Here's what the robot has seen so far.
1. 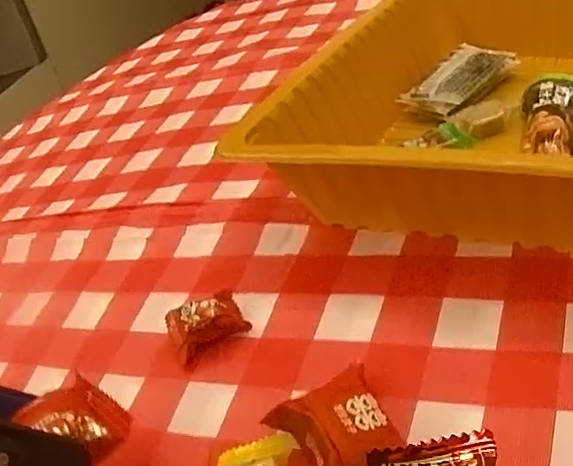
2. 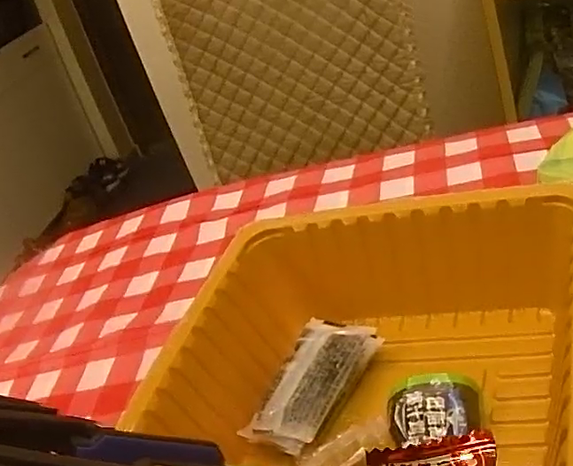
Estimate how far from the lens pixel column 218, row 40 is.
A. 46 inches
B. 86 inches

A.

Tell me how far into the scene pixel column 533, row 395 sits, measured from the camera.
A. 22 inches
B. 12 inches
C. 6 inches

B.

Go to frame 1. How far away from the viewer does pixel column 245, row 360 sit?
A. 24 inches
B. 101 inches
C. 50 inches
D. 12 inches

D.

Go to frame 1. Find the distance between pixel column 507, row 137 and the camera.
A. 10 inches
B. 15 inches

B.

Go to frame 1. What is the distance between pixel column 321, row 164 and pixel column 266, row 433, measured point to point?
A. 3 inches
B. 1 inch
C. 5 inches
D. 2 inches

C.

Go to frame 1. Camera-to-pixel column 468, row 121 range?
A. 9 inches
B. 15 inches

B.

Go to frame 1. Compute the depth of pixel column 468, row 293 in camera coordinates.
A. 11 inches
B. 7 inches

A.

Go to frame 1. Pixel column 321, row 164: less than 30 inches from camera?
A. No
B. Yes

B.

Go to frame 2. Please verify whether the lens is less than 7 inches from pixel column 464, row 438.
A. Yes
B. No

A.

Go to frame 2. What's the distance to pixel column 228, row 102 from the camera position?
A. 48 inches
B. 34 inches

A.

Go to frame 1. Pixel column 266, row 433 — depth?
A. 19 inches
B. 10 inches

B.

